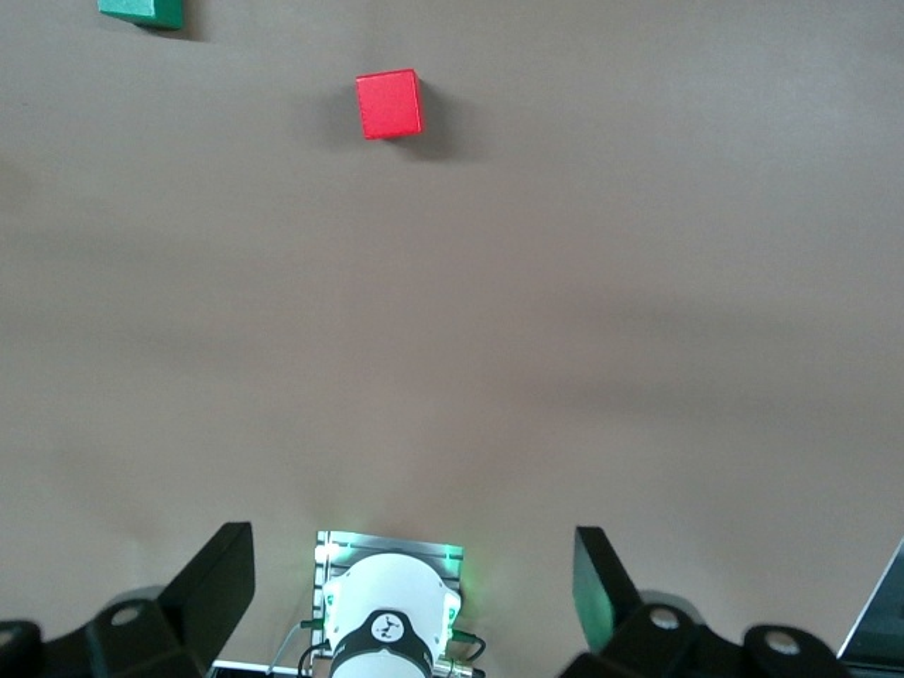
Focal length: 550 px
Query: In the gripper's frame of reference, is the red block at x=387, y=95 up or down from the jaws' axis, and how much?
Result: Up 9.4 in
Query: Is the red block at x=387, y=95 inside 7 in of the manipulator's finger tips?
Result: No
